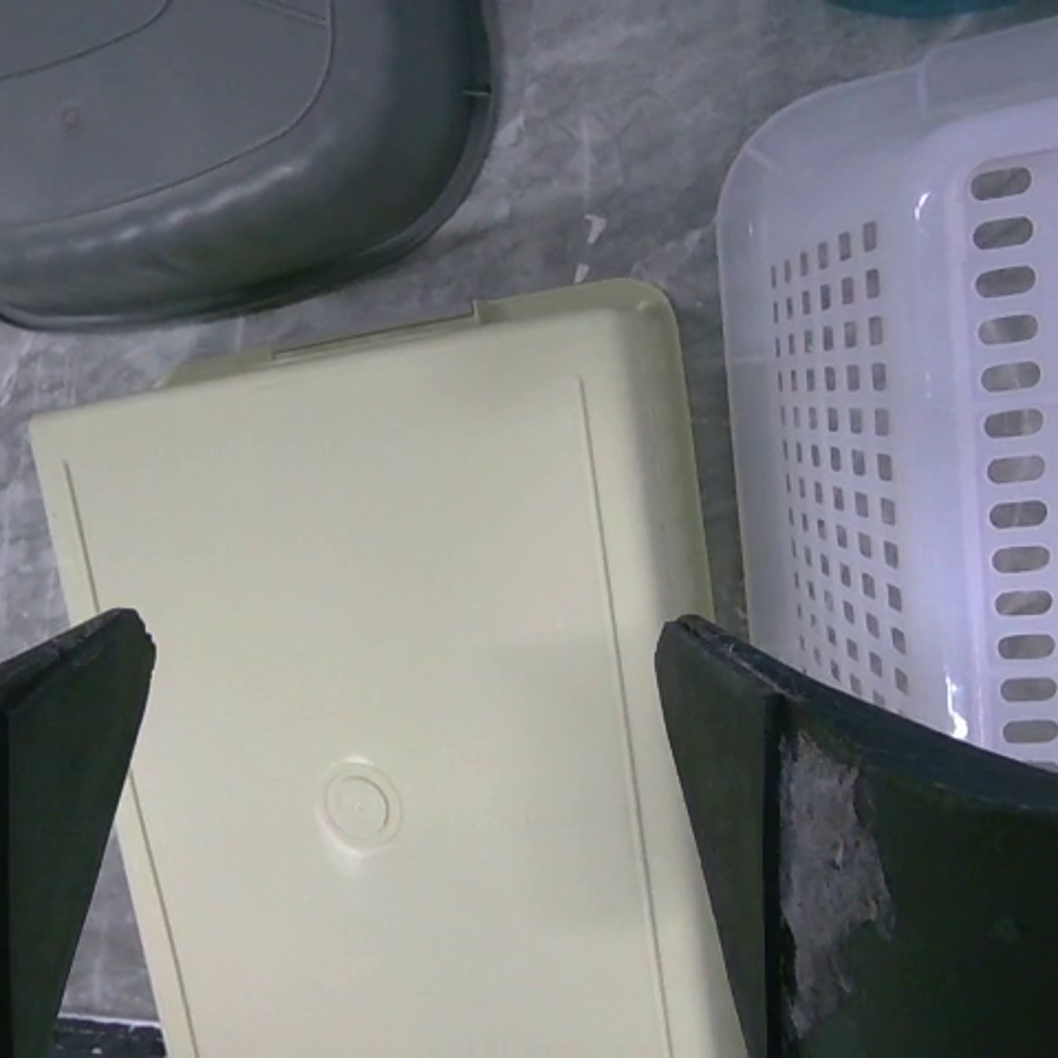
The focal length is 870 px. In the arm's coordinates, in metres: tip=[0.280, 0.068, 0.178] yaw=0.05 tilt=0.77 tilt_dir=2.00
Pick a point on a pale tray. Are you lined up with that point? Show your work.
Pale tray: at (375, 510)
Going straight down, the gripper lands at: (534, 530)
Gap right in the image ≈ -0.045 m
Gap up in the image ≈ 0.003 m
Image right, in the arm's axes = (cos(yaw), sin(yaw)) = (cos(0.05), sin(0.05)) = (0.999, 0.050)
Image up, in the arm's axes = (-sin(yaw), cos(yaw)) = (-0.050, 0.999)
Move = gap right × image right + gap up × image up = -0.045 × (0.999, 0.050) + 0.003 × (-0.050, 0.999) = (-0.045, 0.001) m
Target = tip + move = (0.280, 0.068) + (-0.045, 0.001) = (0.235, 0.069) m
Length of the move = √((-0.045)² + 0.001²) = 0.045 m
Lined up (within 0.02 m)? 0.045 ≥ 0.02, so no
